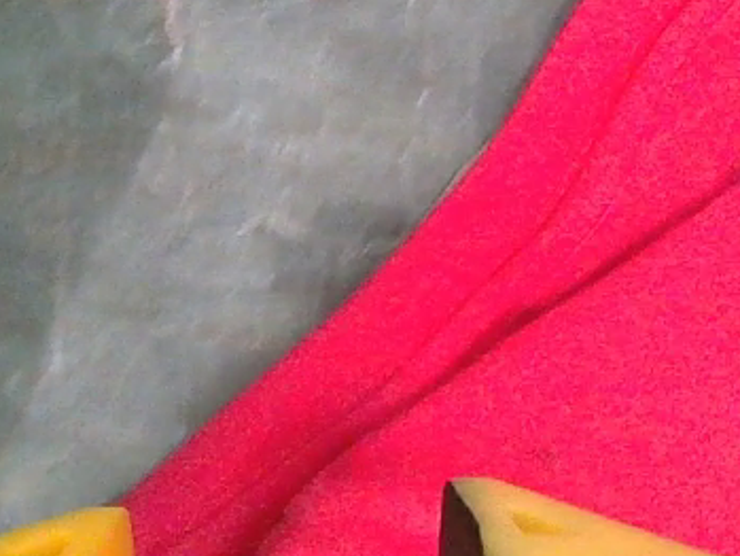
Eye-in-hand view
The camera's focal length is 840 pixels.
Q1. After going 100 mm forward, am I still short of the red t-shirt near (664, 236)?
A. No
B. Yes
A1. A.

Q2. Looking at the image, is the red t-shirt near (664, 236) situated on the gripper's left or right?
A. right
B. left
A2. A.

